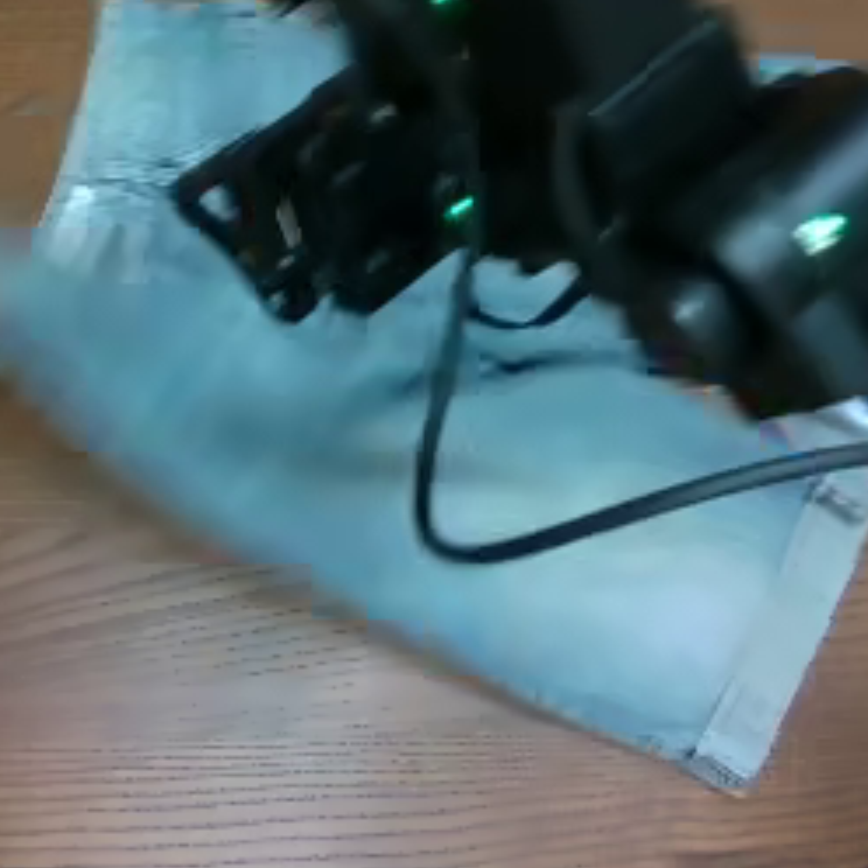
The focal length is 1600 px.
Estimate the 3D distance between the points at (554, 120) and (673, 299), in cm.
9.3
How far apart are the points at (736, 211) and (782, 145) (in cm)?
2.4
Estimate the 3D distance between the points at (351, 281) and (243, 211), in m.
0.043
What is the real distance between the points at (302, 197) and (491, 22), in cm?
10.9
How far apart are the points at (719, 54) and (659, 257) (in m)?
0.065
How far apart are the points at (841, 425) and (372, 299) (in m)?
0.176
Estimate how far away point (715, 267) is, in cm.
39.8
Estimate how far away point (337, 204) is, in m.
0.519
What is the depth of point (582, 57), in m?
0.419
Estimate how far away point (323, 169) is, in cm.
51.4
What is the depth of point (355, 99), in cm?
52.7
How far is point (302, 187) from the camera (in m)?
0.516
